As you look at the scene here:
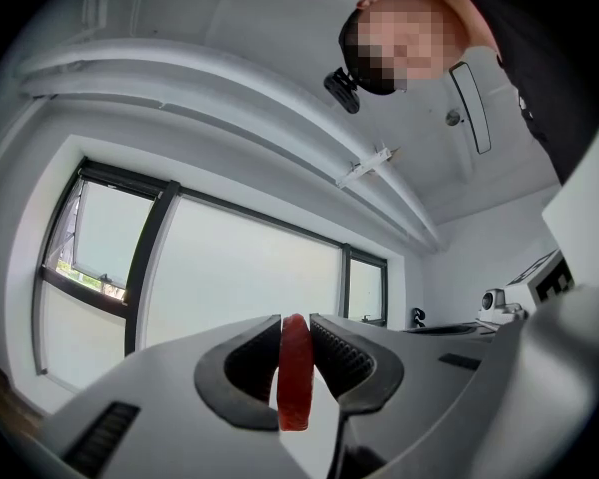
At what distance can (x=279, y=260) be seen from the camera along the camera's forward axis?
1211 millimetres

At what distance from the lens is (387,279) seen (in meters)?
1.857

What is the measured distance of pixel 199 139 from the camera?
0.712 meters

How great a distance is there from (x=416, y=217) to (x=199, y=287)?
2.110 m

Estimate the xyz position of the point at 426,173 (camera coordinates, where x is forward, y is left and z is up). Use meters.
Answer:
(1.819, -1.944, 1.009)

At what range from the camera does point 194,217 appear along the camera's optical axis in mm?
922

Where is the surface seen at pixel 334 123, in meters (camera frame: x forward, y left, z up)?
(0.623, -0.173, 0.566)

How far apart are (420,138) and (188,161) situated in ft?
7.687

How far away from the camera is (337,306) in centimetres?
141.4

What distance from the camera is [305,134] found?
739 millimetres

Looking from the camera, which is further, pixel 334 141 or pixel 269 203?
pixel 269 203

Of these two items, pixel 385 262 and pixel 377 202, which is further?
pixel 385 262

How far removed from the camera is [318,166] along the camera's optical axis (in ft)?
2.953

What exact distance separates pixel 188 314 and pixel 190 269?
0.292 m

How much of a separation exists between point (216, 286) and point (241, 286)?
0.568 ft

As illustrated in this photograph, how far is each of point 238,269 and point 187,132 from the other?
3.179 feet

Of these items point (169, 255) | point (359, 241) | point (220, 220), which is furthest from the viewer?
point (359, 241)

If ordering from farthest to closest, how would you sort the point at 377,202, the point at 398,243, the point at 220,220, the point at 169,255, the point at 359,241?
the point at 398,243, the point at 359,241, the point at 377,202, the point at 220,220, the point at 169,255

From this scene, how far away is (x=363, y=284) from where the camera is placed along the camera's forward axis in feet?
5.418

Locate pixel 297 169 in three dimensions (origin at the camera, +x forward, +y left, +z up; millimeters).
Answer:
(997, 12, 489)

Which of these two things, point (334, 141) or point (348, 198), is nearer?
point (334, 141)

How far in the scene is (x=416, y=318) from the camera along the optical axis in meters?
1.700

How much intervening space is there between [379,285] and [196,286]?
202.3cm
